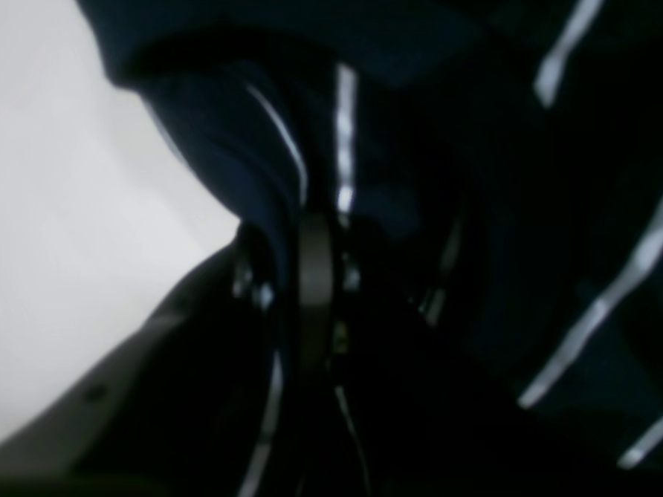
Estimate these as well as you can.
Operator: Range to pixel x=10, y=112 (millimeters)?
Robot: 111 mm
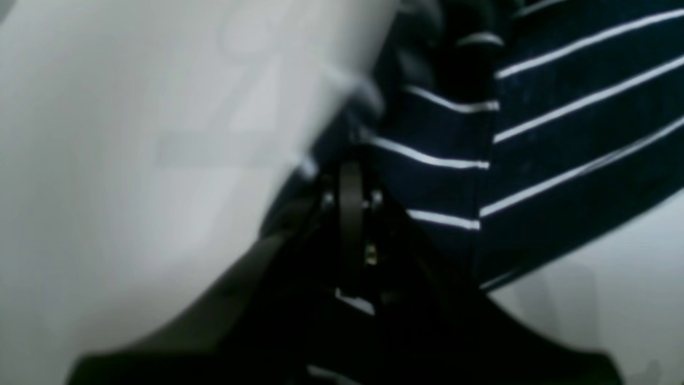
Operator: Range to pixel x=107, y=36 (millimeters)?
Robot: 156 mm
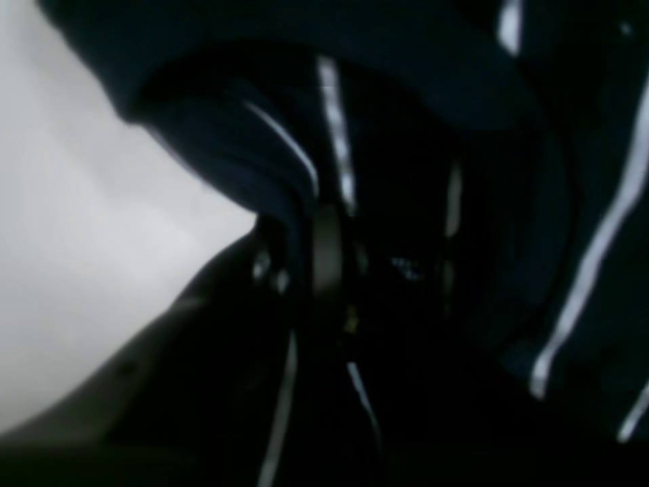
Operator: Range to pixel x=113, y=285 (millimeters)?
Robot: 133 mm
